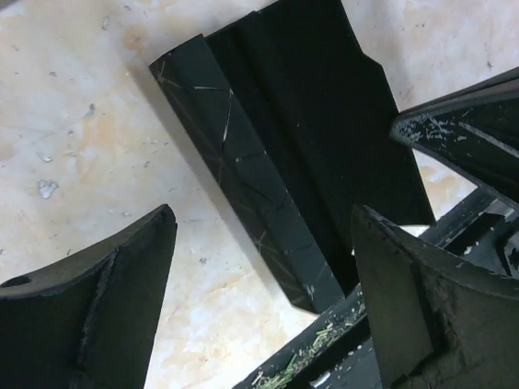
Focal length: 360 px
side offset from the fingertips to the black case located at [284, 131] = right: 1.2 centimeters
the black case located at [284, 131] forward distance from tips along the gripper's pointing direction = 6.9 centimeters
